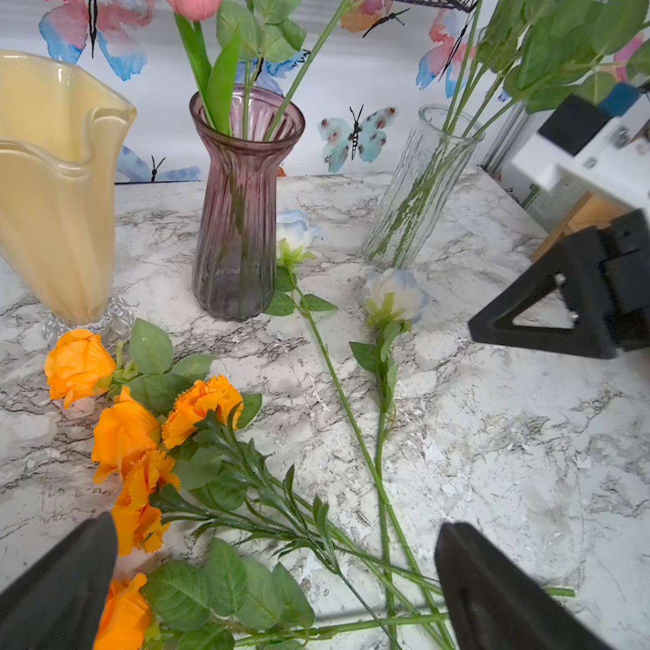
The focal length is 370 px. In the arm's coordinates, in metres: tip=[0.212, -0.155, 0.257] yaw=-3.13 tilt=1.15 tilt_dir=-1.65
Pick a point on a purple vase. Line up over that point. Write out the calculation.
Purple vase: at (238, 215)
Going straight down, the gripper lands at: (218, 604)
Gap right in the picture ≈ -0.014 m, ignoring height (the point only appears right of the landing spot because of the viewpoint)
Gap up in the picture ≈ 0.278 m
Picture right, in the arm's axes = (cos(yaw), sin(yaw)) = (cos(-3.13), sin(-3.13)) = (-1.000, -0.012)
Picture up, in the arm's axes = (-sin(yaw), cos(yaw)) = (0.012, -1.000)
Move = gap right * picture right + gap up * picture up = -0.014 * (-1.000, -0.012) + 0.278 * (0.012, -1.000) = (0.017, -0.278) m
New position = tip + move = (0.212, -0.155) + (0.017, -0.278) = (0.229, -0.433) m
Distance to move = sqrt(0.017^2 + (-0.278)^2) = 0.279 m
Lined up before moving (within 0.02 m)? 0.279 >= 0.02, so no
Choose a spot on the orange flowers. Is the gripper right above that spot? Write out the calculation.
Orange flowers: at (122, 429)
Going straight down, the gripper lands at: (218, 604)
Gap right in the picture ≈ -0.091 m
Gap up in the picture ≈ 0.108 m
Picture right, in the arm's axes = (cos(yaw), sin(yaw)) = (cos(-3.13), sin(-3.13)) = (-1.000, -0.012)
Picture up, in the arm's axes = (-sin(yaw), cos(yaw)) = (0.012, -1.000)
Move = gap right * picture right + gap up * picture up = -0.091 * (-1.000, -0.012) + 0.108 * (0.012, -1.000) = (0.092, -0.107) m
New position = tip + move = (0.212, -0.155) + (0.092, -0.107) = (0.304, -0.262) m
Distance to move = sqrt(0.092^2 + (-0.107)^2) = 0.141 m
Lined up (within 0.02 m)? 0.141 >= 0.02, so no
